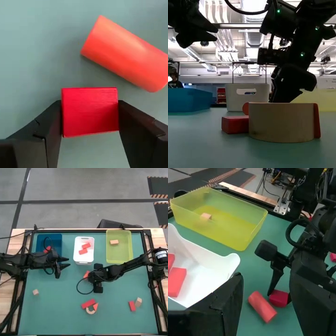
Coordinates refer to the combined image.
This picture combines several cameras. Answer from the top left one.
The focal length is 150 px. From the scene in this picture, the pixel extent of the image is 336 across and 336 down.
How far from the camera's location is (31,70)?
0.363 feet

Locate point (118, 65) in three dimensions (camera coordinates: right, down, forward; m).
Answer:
(0.023, -0.013, 0.101)

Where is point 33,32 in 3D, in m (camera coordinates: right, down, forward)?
(-0.039, -0.039, 0.114)

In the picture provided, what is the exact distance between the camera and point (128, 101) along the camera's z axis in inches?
4.83

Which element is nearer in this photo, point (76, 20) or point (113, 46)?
point (113, 46)

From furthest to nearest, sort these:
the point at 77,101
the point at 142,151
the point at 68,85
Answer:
the point at 68,85, the point at 77,101, the point at 142,151

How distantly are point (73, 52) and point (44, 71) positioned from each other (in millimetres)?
27

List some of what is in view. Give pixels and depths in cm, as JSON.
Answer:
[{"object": "red cylinder", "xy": [128, 53], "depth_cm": 9.7}]

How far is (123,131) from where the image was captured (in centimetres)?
9.2

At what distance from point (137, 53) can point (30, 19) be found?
0.08 meters

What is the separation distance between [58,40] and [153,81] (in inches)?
2.97

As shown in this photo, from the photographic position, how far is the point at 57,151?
85mm

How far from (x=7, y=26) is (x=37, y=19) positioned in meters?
0.02

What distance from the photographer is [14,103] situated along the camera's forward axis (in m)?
0.11

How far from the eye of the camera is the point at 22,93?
0.11 metres

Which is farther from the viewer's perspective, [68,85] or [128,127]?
[68,85]

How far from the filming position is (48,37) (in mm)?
115

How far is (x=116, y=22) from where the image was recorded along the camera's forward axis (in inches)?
5.03
